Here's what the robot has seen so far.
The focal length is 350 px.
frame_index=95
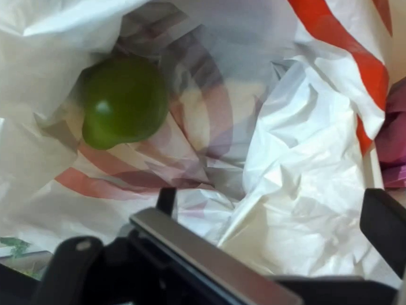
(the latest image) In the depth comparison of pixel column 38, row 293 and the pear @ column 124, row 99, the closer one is pixel column 38, row 293.
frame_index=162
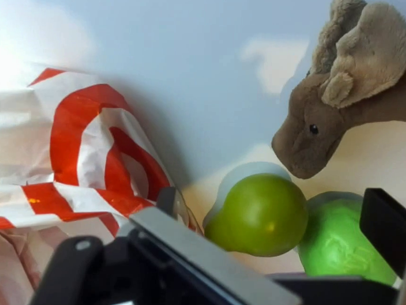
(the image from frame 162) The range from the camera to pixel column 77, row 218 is 8.8 in.
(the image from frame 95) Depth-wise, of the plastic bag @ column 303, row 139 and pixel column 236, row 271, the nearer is pixel column 236, row 271.
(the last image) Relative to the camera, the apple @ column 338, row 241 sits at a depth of 9.2 in.
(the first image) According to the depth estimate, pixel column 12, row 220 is 11.8 in from the camera.
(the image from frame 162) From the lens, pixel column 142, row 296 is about 4.4 in away.
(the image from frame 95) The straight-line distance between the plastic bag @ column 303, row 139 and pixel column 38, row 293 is 8.8 in.
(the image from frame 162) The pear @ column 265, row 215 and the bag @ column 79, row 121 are 5.6 in apart.
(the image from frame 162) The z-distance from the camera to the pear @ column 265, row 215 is 9.4 in.
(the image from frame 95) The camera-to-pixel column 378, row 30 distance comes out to 7.4 in.
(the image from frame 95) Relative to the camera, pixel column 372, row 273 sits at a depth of 12.6 in.
